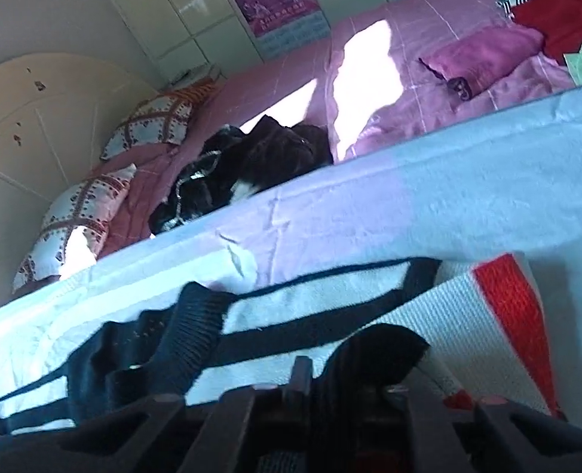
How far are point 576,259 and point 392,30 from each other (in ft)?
4.412

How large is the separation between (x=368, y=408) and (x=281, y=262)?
182mm

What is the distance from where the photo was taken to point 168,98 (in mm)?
1662

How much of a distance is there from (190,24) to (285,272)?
2383 mm

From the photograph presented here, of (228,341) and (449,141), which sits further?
(449,141)

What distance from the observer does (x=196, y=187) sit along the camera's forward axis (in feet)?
2.777

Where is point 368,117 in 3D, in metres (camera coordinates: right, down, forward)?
(0.157, -0.246, 0.891)

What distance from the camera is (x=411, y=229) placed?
242 millimetres

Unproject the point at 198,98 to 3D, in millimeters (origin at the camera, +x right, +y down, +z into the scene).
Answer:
(-389, -573, 1764)

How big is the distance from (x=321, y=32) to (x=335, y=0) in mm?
201

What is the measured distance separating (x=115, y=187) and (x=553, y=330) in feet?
4.164

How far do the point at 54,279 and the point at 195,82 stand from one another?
1445mm

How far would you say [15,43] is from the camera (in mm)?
1469

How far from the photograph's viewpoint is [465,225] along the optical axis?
0.226m

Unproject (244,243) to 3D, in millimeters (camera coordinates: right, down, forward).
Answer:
(-33, 5, 315)

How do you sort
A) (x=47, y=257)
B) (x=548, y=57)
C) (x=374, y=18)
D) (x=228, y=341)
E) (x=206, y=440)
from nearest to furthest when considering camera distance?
(x=206, y=440) → (x=228, y=341) → (x=548, y=57) → (x=47, y=257) → (x=374, y=18)

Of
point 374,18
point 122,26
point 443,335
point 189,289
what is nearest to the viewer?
point 443,335

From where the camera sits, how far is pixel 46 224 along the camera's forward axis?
1.156 metres

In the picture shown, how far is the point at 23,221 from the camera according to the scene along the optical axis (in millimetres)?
1301

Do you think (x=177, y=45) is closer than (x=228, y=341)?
No

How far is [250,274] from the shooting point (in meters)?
0.283

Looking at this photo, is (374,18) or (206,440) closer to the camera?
(206,440)

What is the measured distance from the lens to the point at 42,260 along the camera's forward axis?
3.621 ft
